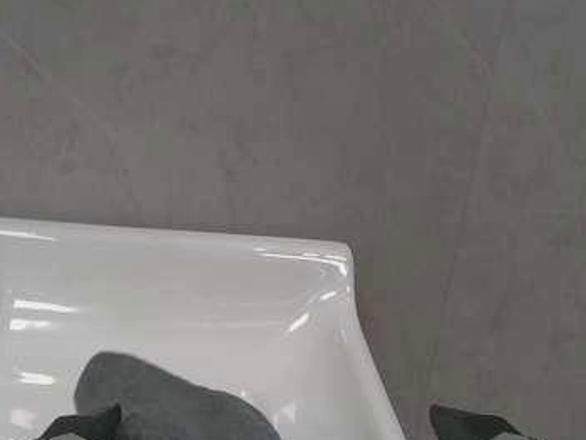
the spot at (508, 298) depth (from camera): 0.469 m
measured depth of the spot at (159, 144): 0.407 m
true distance the spot at (159, 144) to the spot at (250, 305): 0.115 m
direct distance the spot at (79, 273)–the spot at (454, 213): 0.246 m
camera depth of the spot at (454, 213): 0.445 m
the spot at (313, 106) camera range: 0.412 m
dist the spot at (367, 251) to the spot at (508, 298): 0.109 m
